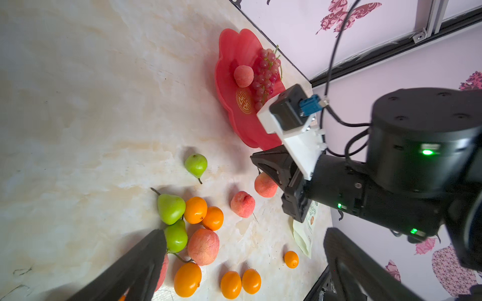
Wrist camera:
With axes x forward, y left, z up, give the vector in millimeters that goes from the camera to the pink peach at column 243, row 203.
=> 283, -1, -94
